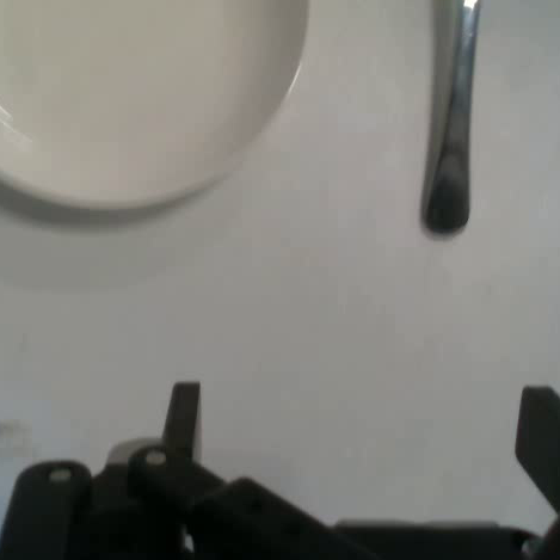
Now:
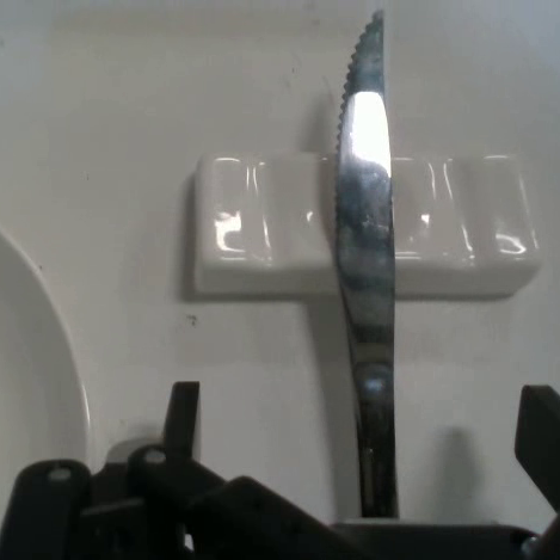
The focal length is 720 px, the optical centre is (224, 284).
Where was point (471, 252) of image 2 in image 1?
out of view
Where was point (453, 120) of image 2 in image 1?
out of view
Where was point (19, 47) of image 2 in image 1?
out of view
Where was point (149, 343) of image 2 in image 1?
out of view
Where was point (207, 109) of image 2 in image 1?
out of view
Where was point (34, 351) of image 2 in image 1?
out of view
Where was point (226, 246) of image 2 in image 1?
out of view
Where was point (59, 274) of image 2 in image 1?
out of view
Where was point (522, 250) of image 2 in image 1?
out of view
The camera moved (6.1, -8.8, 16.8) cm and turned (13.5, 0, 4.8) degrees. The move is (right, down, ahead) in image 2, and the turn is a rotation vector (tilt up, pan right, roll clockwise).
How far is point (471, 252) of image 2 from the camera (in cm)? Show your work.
Same point in image 1: out of view, so can't triangulate
Estimated depth ≈ 21.6 cm
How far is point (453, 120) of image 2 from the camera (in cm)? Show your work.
Same point in image 1: out of view, so can't triangulate
Estimated depth ≈ 25.4 cm
